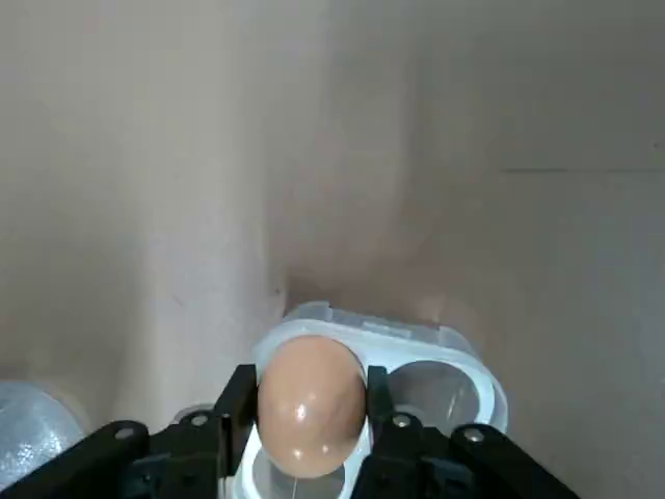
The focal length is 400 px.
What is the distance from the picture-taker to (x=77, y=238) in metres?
0.201

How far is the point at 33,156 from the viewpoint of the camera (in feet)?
0.641

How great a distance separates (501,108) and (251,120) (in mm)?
109

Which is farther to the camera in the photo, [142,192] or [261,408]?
[142,192]

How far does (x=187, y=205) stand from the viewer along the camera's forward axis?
192mm

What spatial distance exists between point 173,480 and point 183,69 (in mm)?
169

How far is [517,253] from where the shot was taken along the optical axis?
0.180m

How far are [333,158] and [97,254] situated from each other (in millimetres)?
128

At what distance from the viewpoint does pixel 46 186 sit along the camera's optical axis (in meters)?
0.198

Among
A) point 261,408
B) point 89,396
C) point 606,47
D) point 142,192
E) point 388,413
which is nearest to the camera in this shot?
point 388,413

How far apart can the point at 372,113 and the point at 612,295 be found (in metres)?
0.135

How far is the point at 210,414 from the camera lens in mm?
112

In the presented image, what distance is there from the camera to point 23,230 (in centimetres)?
20.3

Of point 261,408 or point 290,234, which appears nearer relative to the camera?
point 261,408

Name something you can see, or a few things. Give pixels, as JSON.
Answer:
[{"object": "clear plastic egg holder", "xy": [457, 363]}]

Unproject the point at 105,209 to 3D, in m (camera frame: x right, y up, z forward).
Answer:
(-0.112, 0.022, 0.196)

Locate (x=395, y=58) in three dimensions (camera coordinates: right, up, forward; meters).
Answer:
(0.026, 0.084, 0.172)

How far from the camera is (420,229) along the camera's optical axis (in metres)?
0.183
